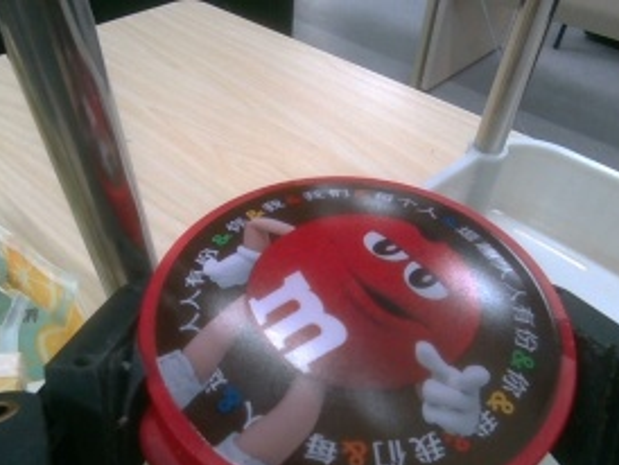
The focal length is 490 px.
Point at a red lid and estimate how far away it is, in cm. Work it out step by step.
Location: (355, 344)
Edges: (145, 358), (572, 358)
Size in the image = 572 - 145 = 427 px
True size: about 6.4 cm
Depth = focal length * true size / size in the image = 490 * 6.4 / 427 = 7.3 cm
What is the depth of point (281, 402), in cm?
6.7
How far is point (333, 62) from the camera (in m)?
0.42
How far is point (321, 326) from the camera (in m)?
0.07
